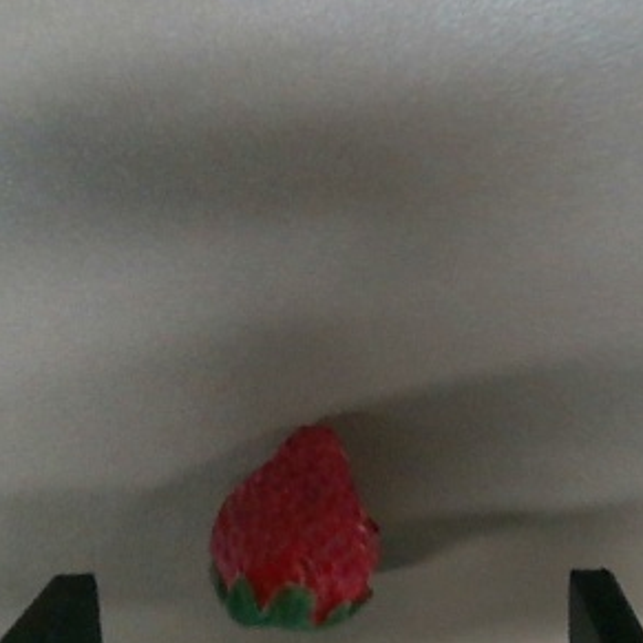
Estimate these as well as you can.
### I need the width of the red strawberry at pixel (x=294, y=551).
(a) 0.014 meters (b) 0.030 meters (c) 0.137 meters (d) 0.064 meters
(b)

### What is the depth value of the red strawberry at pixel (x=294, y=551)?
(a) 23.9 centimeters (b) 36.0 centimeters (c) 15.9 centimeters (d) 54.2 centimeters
(c)

